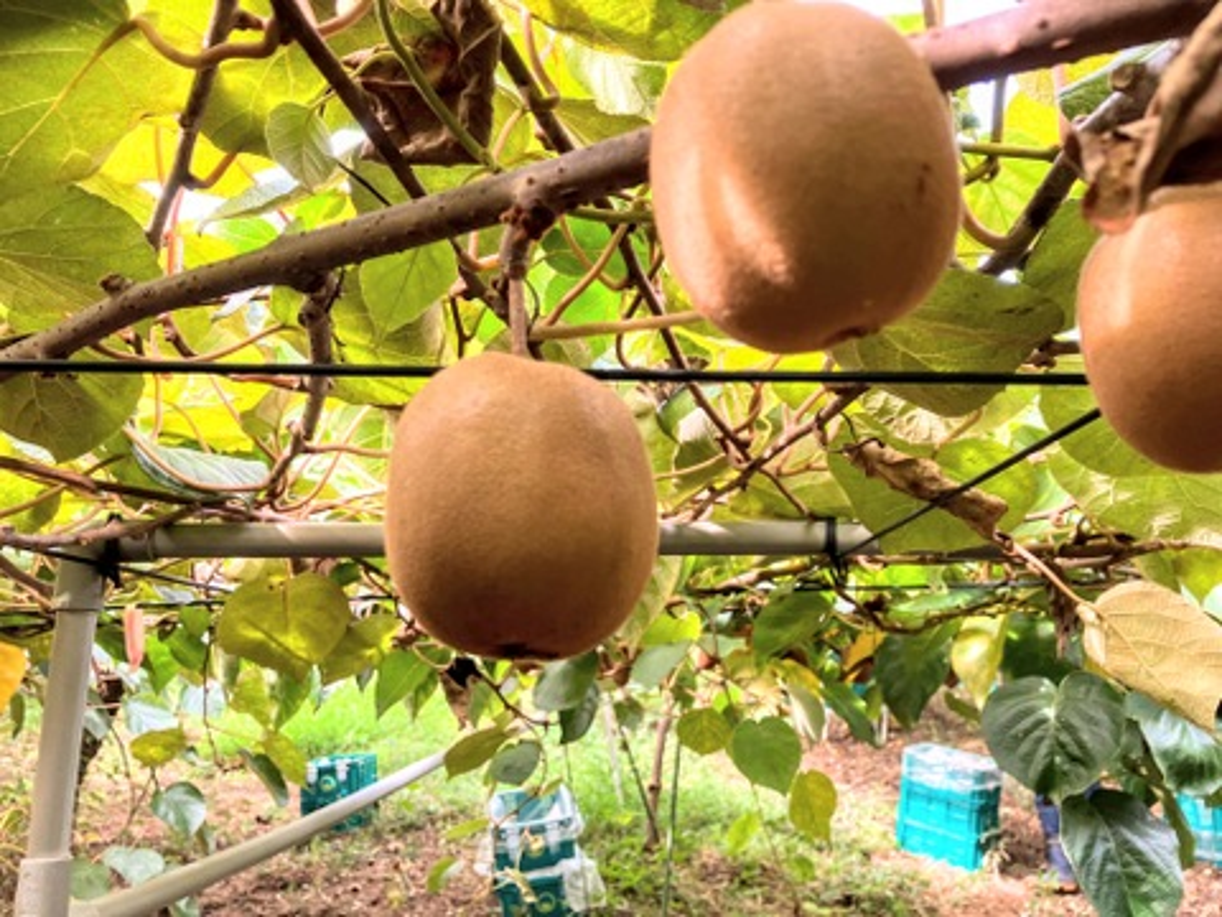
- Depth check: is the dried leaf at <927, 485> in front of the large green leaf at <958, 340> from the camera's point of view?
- no
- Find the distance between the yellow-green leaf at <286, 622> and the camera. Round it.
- approximately 127 centimeters
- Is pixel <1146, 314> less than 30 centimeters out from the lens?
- no
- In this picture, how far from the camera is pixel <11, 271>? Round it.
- approximately 82 centimeters
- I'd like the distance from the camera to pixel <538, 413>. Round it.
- approximately 59 centimeters
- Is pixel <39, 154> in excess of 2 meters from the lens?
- no
